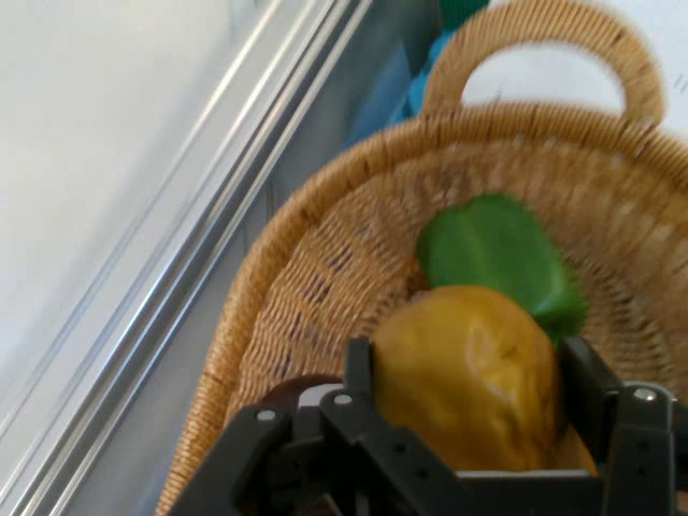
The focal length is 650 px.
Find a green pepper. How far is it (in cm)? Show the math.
Pixel: (500, 258)
Edges: (429, 223), (580, 289)
Apparent span = √((580 − 429)² + (289 − 223)²) = 165 px
Real span ≈ 7.9 cm
Depth = focal length × real span ÷ apparent span = 650 × 7.9 ÷ 165 = 31.1 cm
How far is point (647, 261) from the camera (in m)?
0.34
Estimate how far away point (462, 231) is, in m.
0.32
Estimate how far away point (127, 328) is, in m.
0.46
